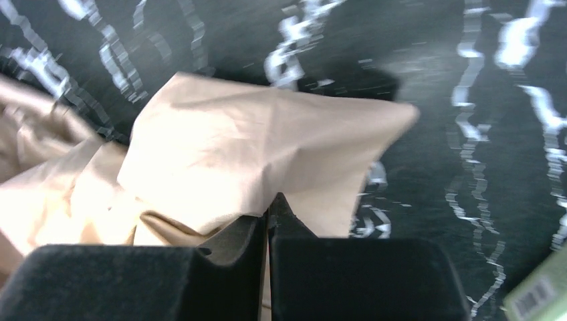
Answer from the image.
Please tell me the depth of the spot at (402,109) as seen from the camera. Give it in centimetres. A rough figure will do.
roughly 15 centimetres
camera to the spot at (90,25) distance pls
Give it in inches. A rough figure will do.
roughly 6 inches
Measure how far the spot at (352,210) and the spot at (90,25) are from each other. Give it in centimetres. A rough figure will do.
roughly 18 centimetres
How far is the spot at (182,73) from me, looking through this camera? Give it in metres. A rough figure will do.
roughly 0.17 metres
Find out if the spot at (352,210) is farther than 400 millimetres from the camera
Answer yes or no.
no
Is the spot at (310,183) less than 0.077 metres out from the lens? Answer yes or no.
no
